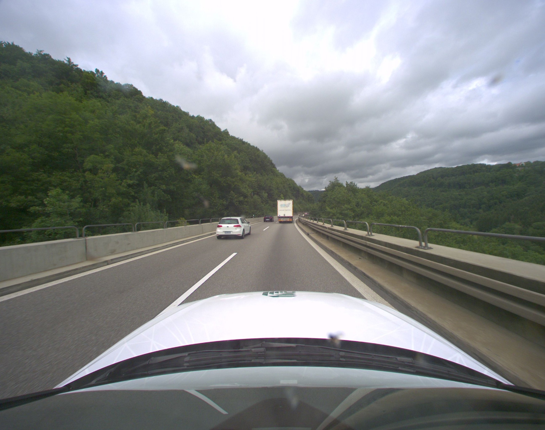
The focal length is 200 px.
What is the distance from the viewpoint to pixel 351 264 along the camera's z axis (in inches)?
233

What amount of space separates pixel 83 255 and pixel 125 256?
1108 mm

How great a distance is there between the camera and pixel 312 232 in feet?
50.2

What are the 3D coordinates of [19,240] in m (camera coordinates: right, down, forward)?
(-22.70, 2.32, 18.03)

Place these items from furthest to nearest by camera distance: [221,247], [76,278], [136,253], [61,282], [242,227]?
[242,227], [221,247], [136,253], [76,278], [61,282]

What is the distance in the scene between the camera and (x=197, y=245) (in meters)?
10.4

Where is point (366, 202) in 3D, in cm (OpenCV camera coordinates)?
(3059, -380, 6945)

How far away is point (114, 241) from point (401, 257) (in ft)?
30.4

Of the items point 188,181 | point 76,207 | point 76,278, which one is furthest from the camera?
point 188,181

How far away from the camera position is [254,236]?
14.7m

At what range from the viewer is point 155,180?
26.3 m

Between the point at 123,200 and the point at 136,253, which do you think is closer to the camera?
the point at 136,253

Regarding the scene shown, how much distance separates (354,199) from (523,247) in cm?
3575

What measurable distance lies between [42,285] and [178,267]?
2.76m

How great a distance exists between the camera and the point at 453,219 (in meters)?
64.0

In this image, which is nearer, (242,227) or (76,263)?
(76,263)

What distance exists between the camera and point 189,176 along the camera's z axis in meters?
37.2

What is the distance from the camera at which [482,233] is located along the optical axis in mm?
52189

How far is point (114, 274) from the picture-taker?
5436 millimetres

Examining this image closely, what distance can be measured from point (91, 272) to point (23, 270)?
4.10 feet

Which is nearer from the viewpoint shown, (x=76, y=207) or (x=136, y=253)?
(x=136, y=253)

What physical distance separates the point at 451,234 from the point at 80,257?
5909 cm

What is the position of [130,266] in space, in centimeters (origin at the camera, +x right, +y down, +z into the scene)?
(-441, 158, 618)
